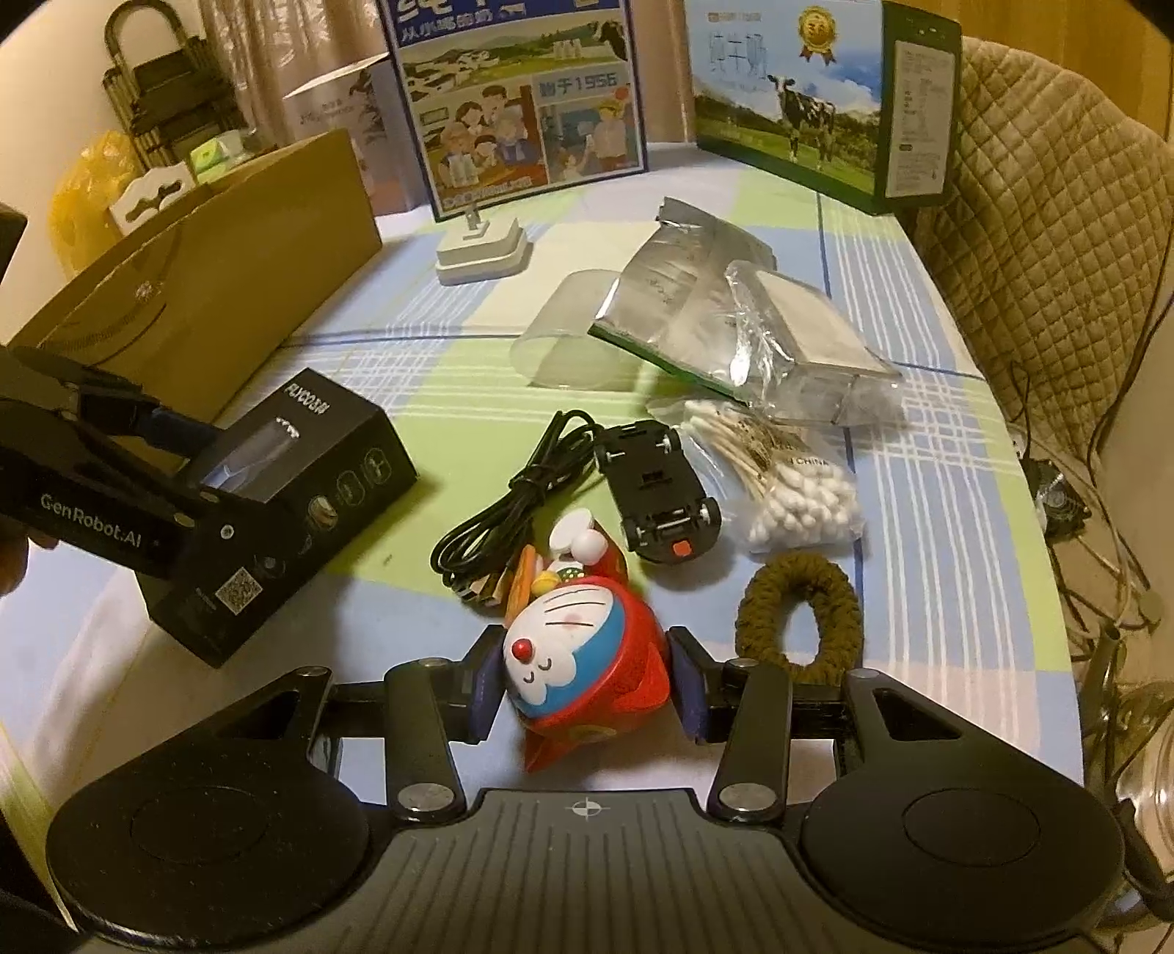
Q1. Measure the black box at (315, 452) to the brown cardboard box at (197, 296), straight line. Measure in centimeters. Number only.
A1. 20.5

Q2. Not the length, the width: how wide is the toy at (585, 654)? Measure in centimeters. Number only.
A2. 3.7

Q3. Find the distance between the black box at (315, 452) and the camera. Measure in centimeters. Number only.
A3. 19.4

